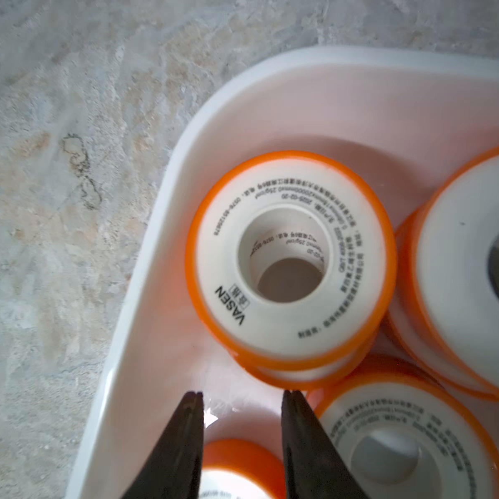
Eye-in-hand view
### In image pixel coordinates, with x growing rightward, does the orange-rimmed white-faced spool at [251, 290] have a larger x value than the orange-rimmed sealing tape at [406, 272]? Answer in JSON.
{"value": "no"}

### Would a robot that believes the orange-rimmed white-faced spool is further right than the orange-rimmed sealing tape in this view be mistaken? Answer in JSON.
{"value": "yes"}

